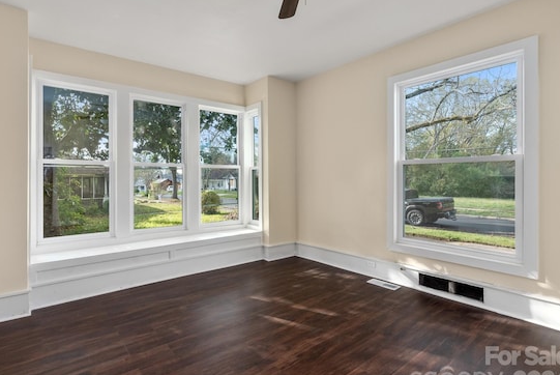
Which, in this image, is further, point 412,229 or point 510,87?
point 412,229

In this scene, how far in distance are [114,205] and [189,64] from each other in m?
2.12

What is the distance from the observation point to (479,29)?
303cm

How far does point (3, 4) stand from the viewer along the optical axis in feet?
8.25

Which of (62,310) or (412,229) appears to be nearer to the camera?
(62,310)

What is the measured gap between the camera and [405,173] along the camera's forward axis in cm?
371

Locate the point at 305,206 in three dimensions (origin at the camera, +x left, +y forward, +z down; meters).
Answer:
(-0.40, 4.88, 0.31)

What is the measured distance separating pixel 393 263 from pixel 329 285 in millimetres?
820

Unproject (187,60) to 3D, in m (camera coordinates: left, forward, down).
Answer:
(1.22, 3.86, -1.66)

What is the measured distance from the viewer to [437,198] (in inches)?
136

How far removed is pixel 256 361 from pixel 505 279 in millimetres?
2409

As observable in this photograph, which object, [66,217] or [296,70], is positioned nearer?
[66,217]

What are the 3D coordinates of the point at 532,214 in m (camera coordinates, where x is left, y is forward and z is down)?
(-2.16, 2.75, 0.24)

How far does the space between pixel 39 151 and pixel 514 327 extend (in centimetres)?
493

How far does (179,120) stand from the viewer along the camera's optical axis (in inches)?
171

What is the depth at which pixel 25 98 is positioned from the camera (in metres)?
2.63

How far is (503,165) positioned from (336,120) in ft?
6.70

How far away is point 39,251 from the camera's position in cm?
318

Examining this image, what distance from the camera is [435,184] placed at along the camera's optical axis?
11.4 feet

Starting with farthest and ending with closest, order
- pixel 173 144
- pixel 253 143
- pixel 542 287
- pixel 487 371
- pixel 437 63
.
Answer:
pixel 253 143, pixel 173 144, pixel 437 63, pixel 542 287, pixel 487 371

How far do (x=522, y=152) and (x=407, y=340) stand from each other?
194cm

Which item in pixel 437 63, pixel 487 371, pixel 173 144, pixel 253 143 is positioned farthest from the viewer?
pixel 253 143

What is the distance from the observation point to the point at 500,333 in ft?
8.39
